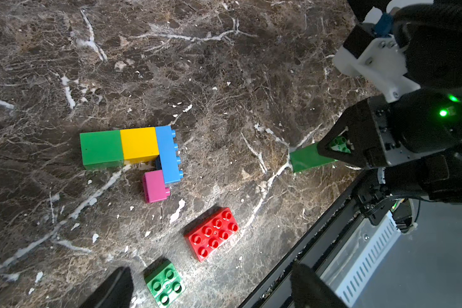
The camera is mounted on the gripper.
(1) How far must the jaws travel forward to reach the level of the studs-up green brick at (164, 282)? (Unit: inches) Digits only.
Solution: 3.2
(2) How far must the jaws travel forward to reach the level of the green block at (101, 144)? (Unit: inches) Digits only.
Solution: 5.5
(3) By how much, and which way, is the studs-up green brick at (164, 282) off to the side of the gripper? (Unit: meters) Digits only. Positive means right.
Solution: -0.047
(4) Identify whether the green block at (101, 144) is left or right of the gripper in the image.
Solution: left
